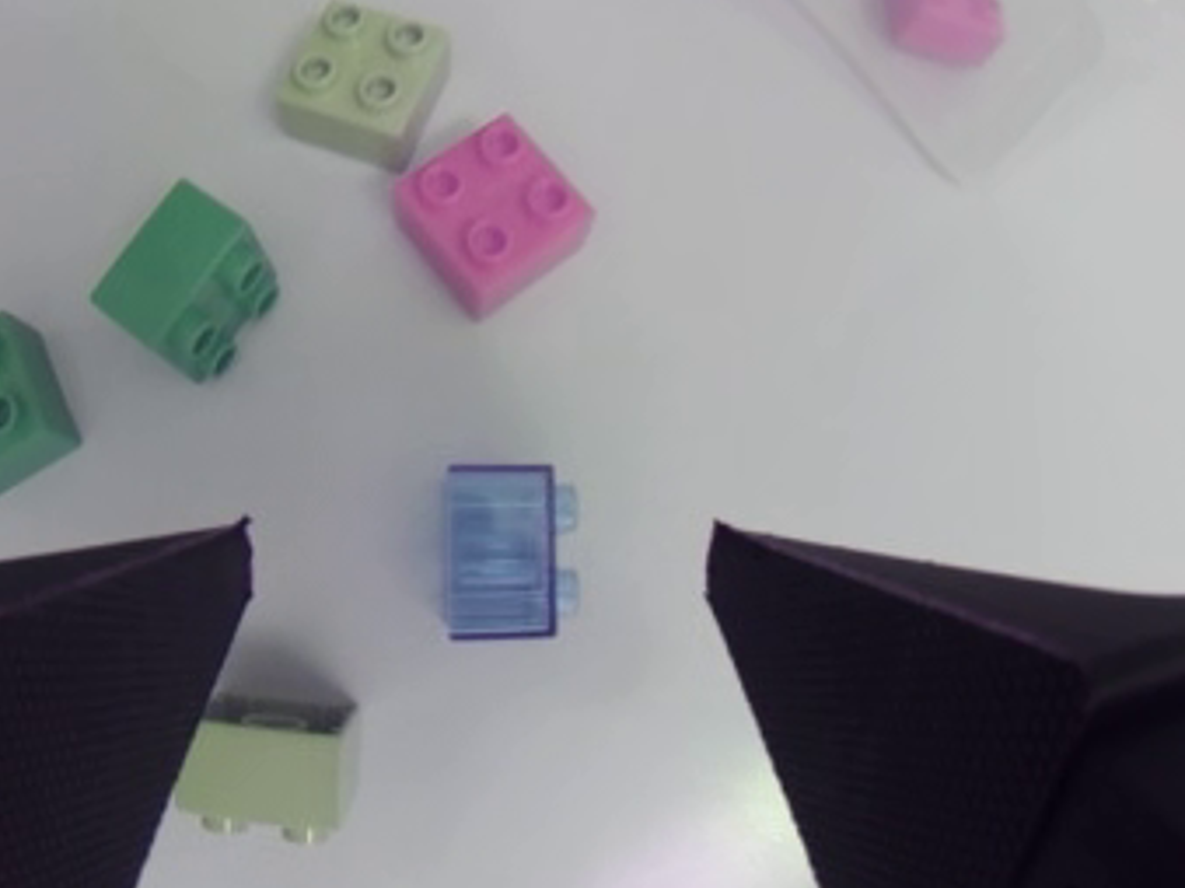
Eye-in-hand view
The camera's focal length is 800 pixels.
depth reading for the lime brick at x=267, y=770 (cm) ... 12
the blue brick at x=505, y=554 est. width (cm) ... 2
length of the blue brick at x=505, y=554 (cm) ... 3
